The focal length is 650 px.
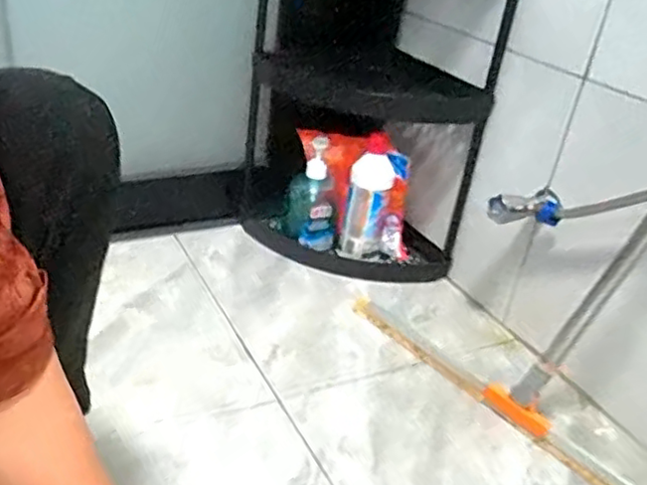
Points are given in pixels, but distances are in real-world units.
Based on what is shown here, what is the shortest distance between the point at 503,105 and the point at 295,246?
36.7 cm

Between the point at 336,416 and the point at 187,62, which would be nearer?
the point at 336,416

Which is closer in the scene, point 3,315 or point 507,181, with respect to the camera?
point 3,315

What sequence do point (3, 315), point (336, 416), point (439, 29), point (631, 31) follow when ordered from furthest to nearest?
point (439, 29), point (631, 31), point (336, 416), point (3, 315)

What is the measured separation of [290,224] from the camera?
1048mm

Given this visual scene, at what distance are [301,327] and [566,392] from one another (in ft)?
1.102

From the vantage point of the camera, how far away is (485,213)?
0.965 meters

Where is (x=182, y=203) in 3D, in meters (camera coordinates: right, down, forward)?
(-0.238, -0.066, 1.079)

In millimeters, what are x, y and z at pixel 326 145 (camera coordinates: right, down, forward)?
(2, -150, 1020)

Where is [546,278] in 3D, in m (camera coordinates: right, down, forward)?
(0.282, 0.046, 0.889)

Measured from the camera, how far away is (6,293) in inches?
11.58

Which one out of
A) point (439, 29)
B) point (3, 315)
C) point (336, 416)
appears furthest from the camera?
point (439, 29)

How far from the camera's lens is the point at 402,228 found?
1.081m

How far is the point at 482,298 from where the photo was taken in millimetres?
991

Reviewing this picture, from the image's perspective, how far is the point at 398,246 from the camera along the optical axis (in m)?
1.075

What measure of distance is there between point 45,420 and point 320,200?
30.03 inches

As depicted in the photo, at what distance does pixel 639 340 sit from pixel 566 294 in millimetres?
100

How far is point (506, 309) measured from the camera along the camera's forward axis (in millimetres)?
958

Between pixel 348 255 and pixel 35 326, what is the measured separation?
731 mm

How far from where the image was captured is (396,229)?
3.507 ft

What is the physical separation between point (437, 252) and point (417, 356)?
0.233m

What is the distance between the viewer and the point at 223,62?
100.7 centimetres

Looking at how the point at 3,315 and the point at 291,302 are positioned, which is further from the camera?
the point at 291,302
